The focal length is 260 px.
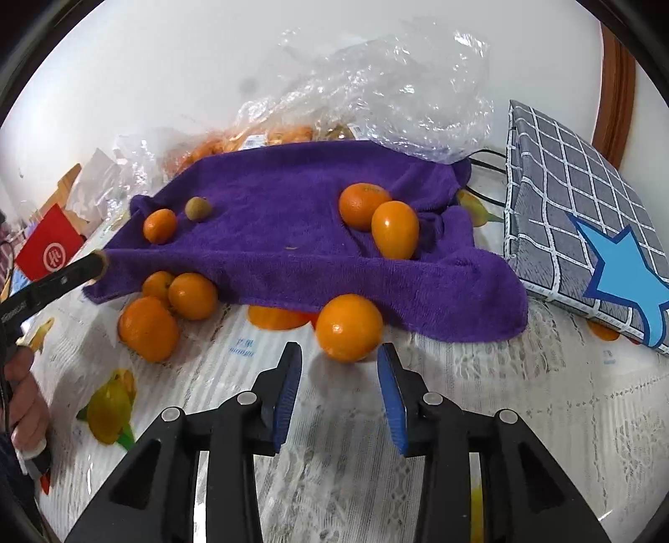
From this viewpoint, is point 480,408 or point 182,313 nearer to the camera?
point 480,408

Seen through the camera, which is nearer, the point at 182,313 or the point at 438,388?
the point at 438,388

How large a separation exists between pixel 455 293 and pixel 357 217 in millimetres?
96

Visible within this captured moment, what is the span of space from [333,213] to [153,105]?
59.2 cm

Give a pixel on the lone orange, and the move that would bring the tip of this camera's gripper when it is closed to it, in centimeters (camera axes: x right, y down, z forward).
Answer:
[349,327], offset (0.3, -1.7, -1.4)

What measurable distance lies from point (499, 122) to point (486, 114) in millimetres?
204

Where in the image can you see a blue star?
(585,234)

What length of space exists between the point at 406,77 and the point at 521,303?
289 mm

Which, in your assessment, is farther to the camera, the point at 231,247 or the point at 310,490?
the point at 231,247

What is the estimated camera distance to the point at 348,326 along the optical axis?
11.6 centimetres

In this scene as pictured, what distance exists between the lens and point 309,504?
3.25 inches

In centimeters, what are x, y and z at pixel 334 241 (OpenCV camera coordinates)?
(-0.4, -3.2, 19.1)

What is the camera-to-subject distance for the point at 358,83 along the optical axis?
0.926 feet

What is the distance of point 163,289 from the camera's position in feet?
0.496

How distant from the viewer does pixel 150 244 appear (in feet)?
0.749

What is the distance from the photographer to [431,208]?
0.187 metres

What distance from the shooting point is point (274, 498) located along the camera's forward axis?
84 mm

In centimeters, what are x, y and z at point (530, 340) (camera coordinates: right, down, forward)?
(11.5, 3.4, 12.1)

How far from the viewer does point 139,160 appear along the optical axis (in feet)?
0.992
